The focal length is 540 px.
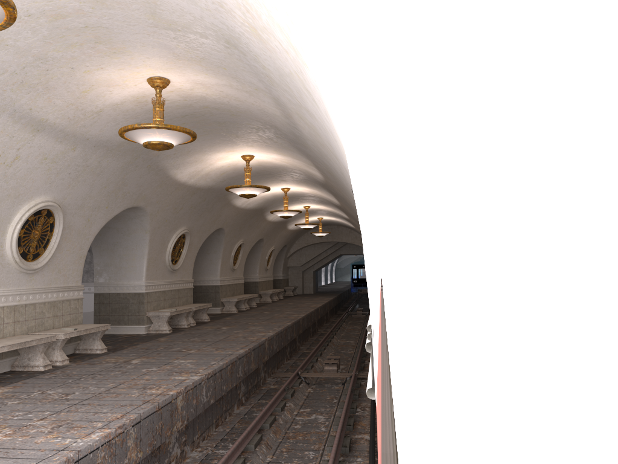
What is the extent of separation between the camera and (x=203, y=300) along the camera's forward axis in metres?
18.8

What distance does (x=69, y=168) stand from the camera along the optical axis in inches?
335

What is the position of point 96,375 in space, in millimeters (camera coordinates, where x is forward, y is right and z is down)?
(7576, -3003, 2029)

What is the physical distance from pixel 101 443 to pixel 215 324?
9956 mm

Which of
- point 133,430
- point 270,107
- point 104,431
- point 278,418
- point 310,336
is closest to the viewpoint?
point 104,431

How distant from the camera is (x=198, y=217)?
1493 centimetres

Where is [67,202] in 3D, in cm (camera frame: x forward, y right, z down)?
(902, -408, -50)

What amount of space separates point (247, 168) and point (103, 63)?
18.3 ft

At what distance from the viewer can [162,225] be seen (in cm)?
1302

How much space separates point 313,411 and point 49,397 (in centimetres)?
490

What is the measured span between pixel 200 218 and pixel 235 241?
457 cm

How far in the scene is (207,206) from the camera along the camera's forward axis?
586 inches

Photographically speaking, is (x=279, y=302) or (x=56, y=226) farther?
(x=279, y=302)

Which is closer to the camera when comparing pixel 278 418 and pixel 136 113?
pixel 136 113

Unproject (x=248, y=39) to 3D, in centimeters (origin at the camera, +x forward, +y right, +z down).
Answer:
(451, -51, -162)

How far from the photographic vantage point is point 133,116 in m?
8.29

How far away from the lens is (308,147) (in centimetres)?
871

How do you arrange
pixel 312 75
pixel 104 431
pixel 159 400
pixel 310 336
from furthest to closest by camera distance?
pixel 310 336
pixel 159 400
pixel 104 431
pixel 312 75

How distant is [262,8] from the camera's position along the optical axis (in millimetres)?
3102

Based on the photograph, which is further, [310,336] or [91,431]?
[310,336]

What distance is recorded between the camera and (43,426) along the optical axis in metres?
5.06

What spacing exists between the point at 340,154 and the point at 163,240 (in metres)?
9.55

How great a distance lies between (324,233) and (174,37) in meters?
20.5
